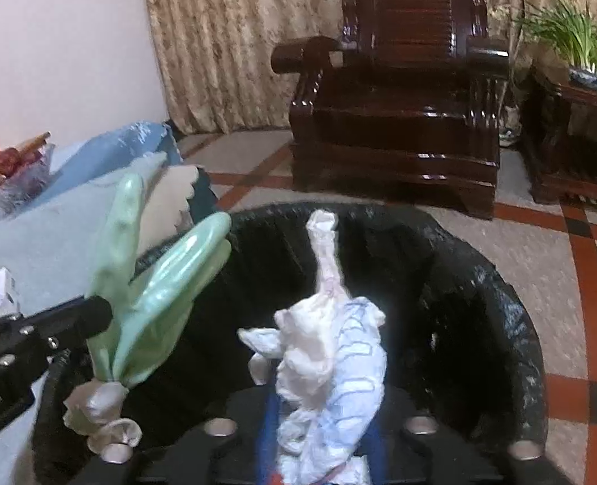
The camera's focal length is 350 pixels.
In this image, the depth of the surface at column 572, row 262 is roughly 0.857 meters.
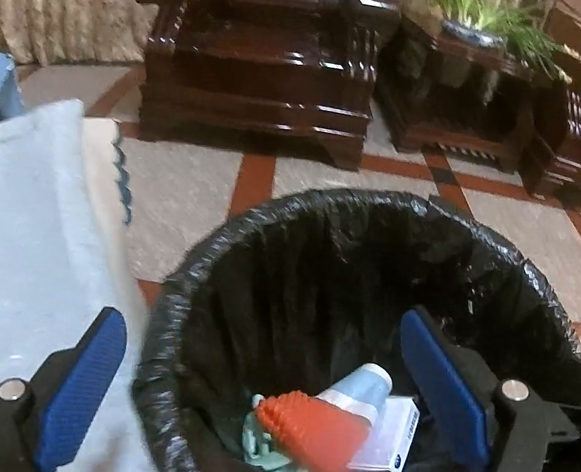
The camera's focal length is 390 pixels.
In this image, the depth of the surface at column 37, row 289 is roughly 0.241 meters.
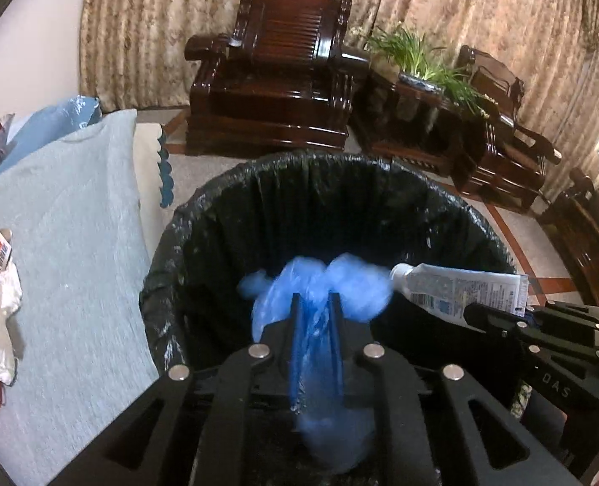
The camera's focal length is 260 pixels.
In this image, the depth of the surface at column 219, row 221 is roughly 0.210 meters.
